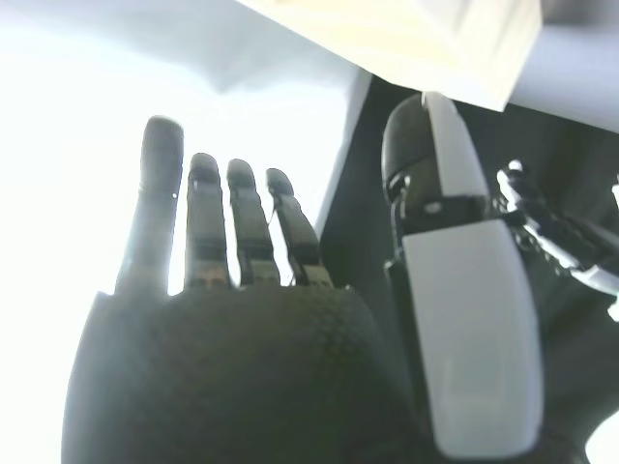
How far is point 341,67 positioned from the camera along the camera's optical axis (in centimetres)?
46.6

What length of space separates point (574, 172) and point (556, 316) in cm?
29.7

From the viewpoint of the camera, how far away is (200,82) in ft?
0.936

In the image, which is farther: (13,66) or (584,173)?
(584,173)

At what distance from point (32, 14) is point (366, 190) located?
0.595 metres

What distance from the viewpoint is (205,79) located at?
11.31 inches

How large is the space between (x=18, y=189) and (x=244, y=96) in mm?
226

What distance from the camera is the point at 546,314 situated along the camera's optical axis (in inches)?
24.89

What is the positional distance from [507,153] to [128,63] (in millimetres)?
664

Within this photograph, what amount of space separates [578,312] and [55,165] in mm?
862

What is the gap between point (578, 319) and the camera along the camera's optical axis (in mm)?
608

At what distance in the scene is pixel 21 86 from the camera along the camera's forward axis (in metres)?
0.184

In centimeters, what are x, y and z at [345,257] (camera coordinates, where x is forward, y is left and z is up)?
(74.9, -8.4, -2.0)

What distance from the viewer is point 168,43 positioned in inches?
9.45

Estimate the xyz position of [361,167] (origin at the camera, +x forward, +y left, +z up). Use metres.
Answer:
(0.676, -0.110, 0.179)

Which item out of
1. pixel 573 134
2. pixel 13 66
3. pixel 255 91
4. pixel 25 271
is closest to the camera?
pixel 13 66

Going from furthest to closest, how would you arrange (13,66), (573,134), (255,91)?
(573,134), (255,91), (13,66)

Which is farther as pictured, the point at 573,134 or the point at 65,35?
the point at 573,134

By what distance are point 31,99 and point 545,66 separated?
0.460 metres

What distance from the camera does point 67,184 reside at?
23.9cm

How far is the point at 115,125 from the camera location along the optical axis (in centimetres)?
24.5

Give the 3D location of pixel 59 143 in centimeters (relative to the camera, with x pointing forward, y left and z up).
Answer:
(21.9, 18.8, 7.9)
